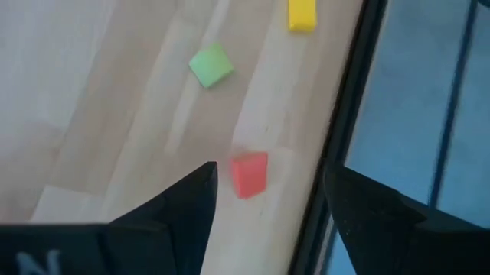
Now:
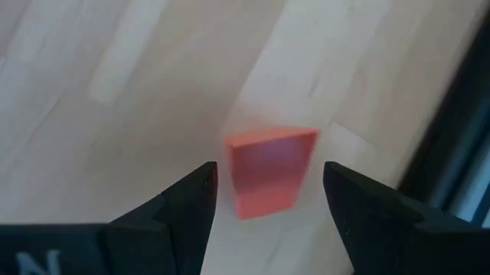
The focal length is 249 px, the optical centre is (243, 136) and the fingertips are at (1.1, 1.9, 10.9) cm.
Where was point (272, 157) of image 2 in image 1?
[250, 167]
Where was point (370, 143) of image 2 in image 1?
[297, 153]
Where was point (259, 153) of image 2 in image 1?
[245, 165]
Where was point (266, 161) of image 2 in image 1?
[248, 170]
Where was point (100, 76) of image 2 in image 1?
[171, 138]
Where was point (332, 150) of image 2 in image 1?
[279, 160]
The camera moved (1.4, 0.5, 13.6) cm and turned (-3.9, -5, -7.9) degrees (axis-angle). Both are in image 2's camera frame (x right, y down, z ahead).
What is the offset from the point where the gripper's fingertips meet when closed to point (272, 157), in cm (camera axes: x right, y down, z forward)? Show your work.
Match in image 1: (250, 167)
Lens distortion: small
Corrected for the turn = (250, 167) rotated by (3.9, 5, 7.9) degrees = (269, 152)
Shift in y = 152 - 157 = -5 px, too small to triangulate
Depth ≈ 11.0 cm
Right of the camera = (x - centre x) * depth / focal length = (272 - 243) * 11.0 / 249 = 1.3 cm
Down from the camera = (y - centre y) * depth / focal length = (157 - 136) * 11.0 / 249 = 0.9 cm
Offset = (right, down, depth) - fingertips = (1.3, 0.9, 11.0) - (1.1, 1.9, 10.9) = (0.2, -1.0, 0.1) cm
Is that point where the fingertips would close? yes
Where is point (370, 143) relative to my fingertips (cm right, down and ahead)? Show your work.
Match in image 1: (297, 153)
Lens distortion: small
Corrected for the turn = (297, 153) rotated by (3.9, 5, 7.9) degrees = (318, 145)
Shift in x = 318 - 370 = -52 px
Pixels from centre = 318 - 243 = 75 px
Depth = (focal length * move right - pixels from centre * move ahead) / shift = (249 * 1.4 - 75 * 13.6) / (-52) = (348.6 - 1020) / (-52) = -671.4 / (-52) = 12.9 cm
Right of the camera = (x - centre x) * depth / focal length = (370 - 243) * 12.9 / 249 = 6.6 cm
Down from the camera = (y - centre y) * depth / focal length = (143 - 136) * 12.9 / 249 = 0.4 cm
Offset = (right, down, depth) - fingertips = (6.6, 0.4, 12.9) - (1.1, 1.9, 10.9) = (5.5, -1.5, 2.0) cm
Is that point where the fingertips would close? no
